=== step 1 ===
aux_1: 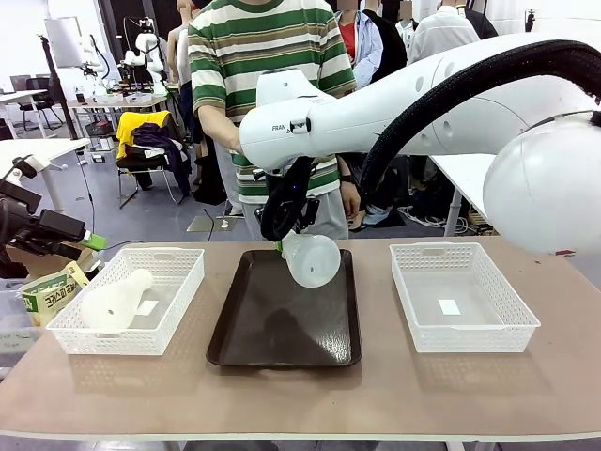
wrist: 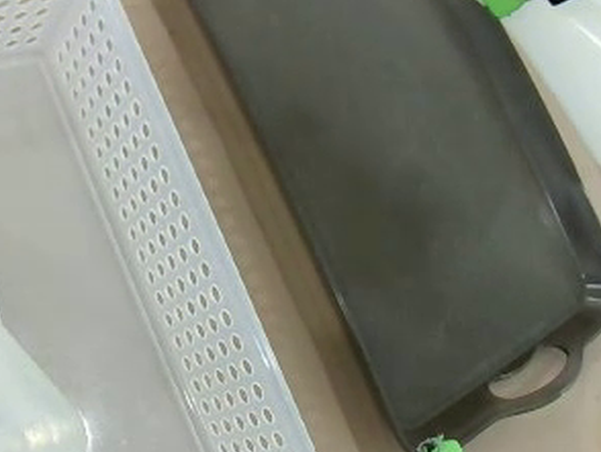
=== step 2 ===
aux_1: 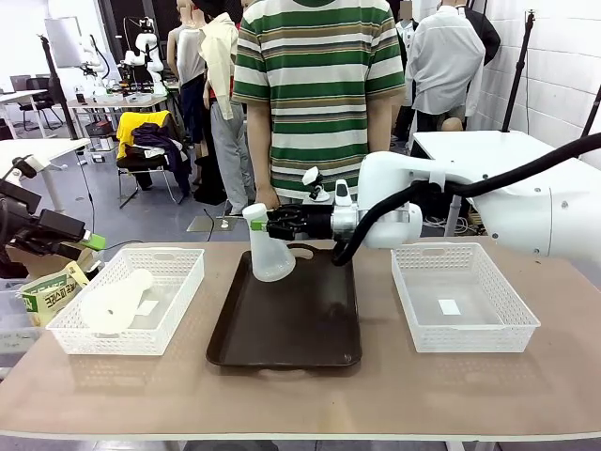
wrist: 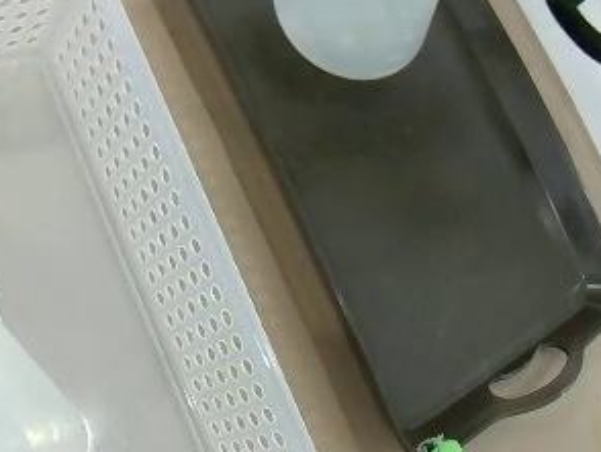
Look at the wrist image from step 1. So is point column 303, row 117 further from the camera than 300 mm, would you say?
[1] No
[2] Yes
2
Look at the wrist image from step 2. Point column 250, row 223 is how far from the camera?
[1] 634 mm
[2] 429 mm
2
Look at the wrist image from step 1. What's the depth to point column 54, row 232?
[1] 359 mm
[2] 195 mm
1
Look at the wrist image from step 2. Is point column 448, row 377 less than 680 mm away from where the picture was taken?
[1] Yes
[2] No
1
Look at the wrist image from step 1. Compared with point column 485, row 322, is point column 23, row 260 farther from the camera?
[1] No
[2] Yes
1
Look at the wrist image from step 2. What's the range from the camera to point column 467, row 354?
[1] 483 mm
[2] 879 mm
1
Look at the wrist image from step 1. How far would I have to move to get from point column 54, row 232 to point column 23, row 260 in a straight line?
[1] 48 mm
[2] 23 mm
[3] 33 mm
2
